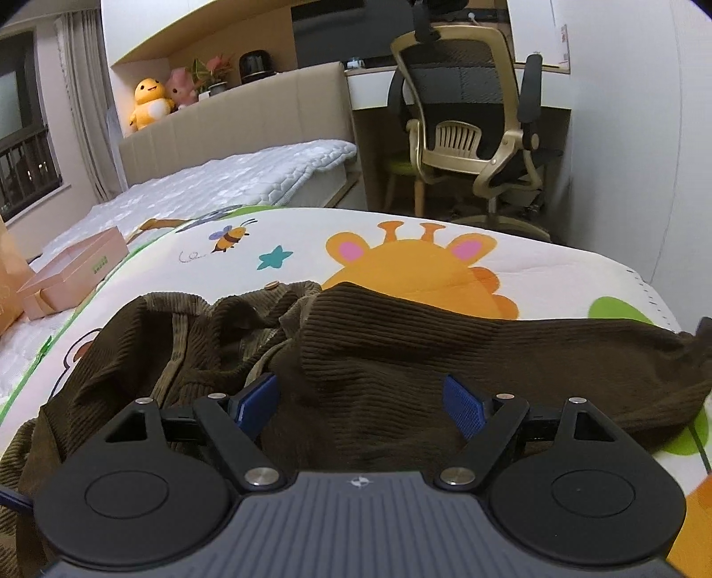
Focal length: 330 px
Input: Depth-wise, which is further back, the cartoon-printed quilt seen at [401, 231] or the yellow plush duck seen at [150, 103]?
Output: The yellow plush duck is the more distant one.
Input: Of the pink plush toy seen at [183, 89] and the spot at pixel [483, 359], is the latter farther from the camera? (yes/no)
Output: no
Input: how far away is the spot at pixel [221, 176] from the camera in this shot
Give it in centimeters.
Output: Looks like 96.9 centimeters.
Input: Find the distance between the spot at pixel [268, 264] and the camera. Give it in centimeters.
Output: Maybe 36.5 centimeters.
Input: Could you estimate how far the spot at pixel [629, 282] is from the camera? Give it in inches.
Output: About 10.3 inches from the camera.
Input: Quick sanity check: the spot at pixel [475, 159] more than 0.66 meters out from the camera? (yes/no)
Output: yes
